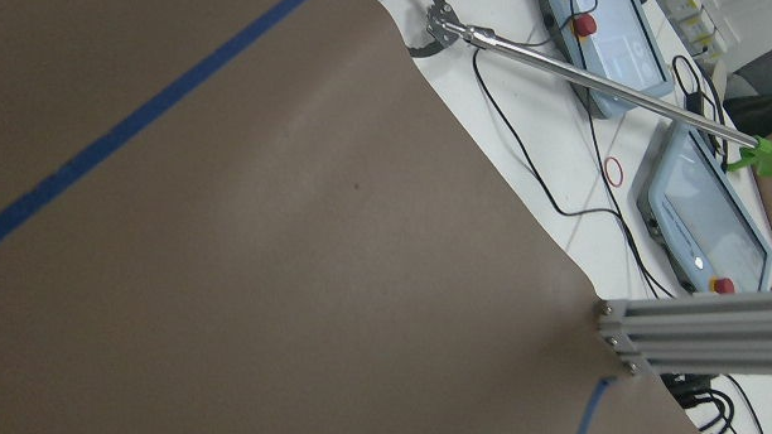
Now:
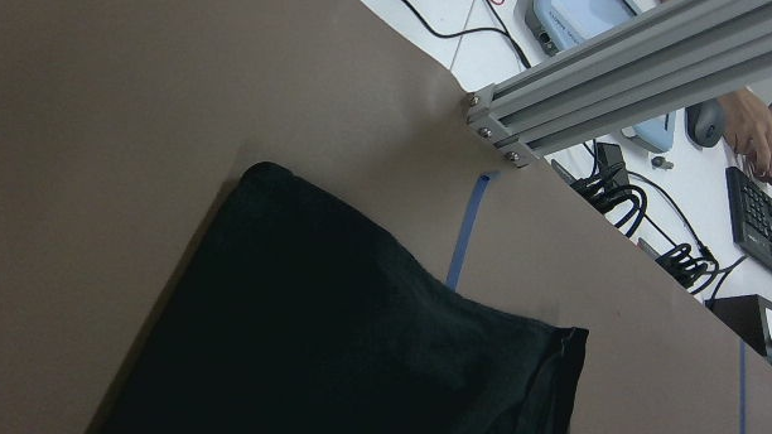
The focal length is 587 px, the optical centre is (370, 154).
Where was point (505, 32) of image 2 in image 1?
[618, 213]
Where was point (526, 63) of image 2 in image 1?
[633, 247]
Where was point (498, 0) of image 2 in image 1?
[616, 182]
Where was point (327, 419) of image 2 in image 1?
out of view
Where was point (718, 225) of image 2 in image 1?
out of view
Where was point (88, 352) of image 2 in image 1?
out of view
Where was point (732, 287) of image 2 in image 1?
out of view
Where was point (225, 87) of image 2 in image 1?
[422, 286]
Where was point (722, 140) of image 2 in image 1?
out of view
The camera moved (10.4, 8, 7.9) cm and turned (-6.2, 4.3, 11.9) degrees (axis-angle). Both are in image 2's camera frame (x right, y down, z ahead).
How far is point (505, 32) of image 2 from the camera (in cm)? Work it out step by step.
Same point in image 1: (618, 213)
Lens distortion: small
Corrected for the turn = (618, 213) rotated by (6.2, -4.3, -11.9) degrees = (568, 103)
Parallax in y = 103 - 32 = 71 px
Pixels from centre = 103 - 154 = -51 px
Depth = (focal length × move down - pixels from centre × move ahead) / parallax = (587 × 8 - (-51) × 7.9) / 71 = (4696 - (-402.9)) / 71 = 5098.9 / 71 = 71.8 cm
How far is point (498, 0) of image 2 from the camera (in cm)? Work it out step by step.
Same point in image 1: (616, 182)
Lens distortion: small
Corrected for the turn = (616, 182) rotated by (6.2, -4.3, -11.9) degrees = (561, 73)
Parallax in y = 73 - 0 = 73 px
Pixels from centre = 73 - 154 = -81 px
Depth = (focal length × move down - pixels from centre × move ahead) / parallax = (587 × 8 - (-81) × 7.9) / 73 = (4696 - (-639.9)) / 73 = 5335.9 / 73 = 73.1 cm
